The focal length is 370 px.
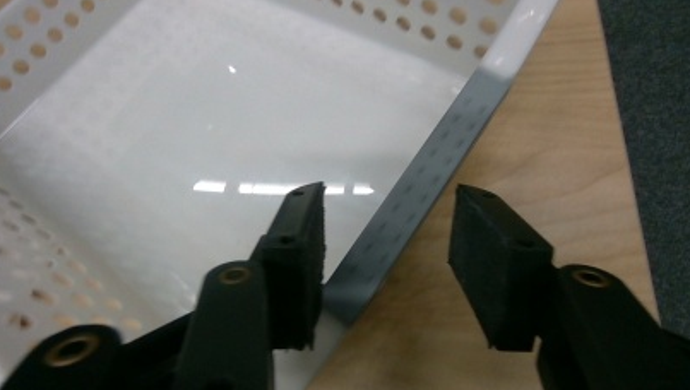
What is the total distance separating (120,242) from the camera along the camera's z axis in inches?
8.04

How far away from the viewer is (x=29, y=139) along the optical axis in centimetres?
24.3

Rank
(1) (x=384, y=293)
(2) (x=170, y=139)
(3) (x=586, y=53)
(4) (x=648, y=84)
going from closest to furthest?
1. (1) (x=384, y=293)
2. (3) (x=586, y=53)
3. (2) (x=170, y=139)
4. (4) (x=648, y=84)

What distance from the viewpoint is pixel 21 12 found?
22.8cm

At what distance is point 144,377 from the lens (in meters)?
0.062

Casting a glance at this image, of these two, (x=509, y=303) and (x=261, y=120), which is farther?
(x=261, y=120)

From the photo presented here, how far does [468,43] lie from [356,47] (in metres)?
0.067

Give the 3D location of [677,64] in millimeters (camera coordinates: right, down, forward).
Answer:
(837, -330, 919)

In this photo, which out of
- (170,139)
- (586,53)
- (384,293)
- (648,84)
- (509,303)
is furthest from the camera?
(648,84)

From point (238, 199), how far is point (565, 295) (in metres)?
0.170

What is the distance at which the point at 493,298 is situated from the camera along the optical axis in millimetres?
76

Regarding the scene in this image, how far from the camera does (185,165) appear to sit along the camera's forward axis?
0.712 ft

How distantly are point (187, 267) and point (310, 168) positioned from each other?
8.2 centimetres

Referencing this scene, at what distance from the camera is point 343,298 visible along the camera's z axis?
89mm

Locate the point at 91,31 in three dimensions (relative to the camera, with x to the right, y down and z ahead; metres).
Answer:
(-0.176, -0.113, 0.260)

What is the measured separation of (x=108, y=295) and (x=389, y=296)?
13.6 cm

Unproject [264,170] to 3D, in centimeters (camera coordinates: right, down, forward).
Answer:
(-4.4, -1.4, 20.6)

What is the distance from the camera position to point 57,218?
0.213 m

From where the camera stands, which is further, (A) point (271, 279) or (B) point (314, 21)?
(B) point (314, 21)

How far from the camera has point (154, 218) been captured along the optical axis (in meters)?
0.208

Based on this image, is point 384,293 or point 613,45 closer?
point 384,293
